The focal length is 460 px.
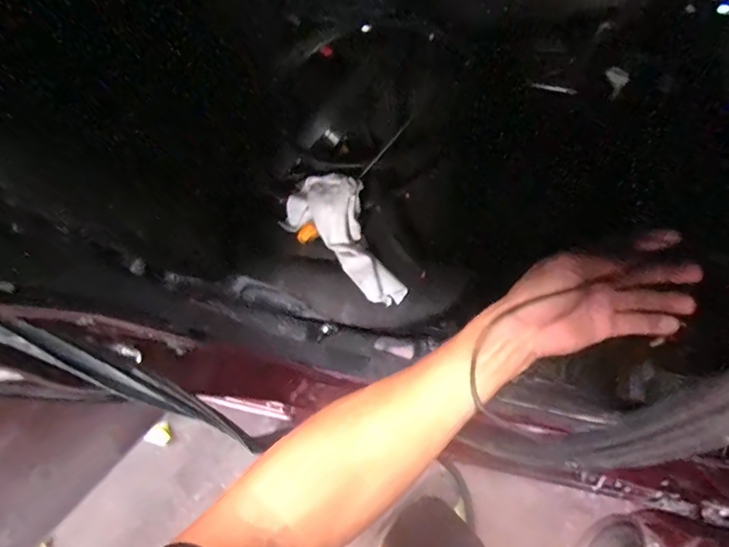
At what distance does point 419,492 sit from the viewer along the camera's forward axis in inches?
46.30

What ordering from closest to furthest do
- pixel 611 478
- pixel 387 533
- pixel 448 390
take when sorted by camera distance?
pixel 448 390 < pixel 611 478 < pixel 387 533

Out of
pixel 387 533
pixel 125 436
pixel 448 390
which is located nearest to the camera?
pixel 448 390

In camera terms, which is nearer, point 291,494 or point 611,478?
point 291,494

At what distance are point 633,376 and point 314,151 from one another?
751 mm

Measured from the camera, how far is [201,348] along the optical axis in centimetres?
71.5

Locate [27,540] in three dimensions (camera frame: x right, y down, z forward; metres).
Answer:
(-0.545, 0.431, 0.739)

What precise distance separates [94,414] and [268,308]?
0.33m

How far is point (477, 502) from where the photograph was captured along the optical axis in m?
1.27

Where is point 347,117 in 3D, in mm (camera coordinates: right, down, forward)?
(-31, -285, 837)

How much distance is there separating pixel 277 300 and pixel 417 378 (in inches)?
20.88

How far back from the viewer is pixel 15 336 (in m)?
0.35

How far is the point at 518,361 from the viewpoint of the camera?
1.254ft

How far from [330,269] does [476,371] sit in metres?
0.51

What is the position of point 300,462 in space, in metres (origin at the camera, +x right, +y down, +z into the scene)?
(-0.046, 0.135, 0.325)

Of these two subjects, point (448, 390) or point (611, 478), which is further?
point (611, 478)

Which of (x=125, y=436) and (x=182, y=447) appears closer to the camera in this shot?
(x=125, y=436)

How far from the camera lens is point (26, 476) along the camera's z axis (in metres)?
0.63

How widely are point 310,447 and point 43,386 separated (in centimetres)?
35.0

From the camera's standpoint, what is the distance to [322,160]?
2.741 feet

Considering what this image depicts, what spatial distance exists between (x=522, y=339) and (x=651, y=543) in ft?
1.85

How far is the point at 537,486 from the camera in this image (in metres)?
1.21

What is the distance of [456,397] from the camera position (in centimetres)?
36.3
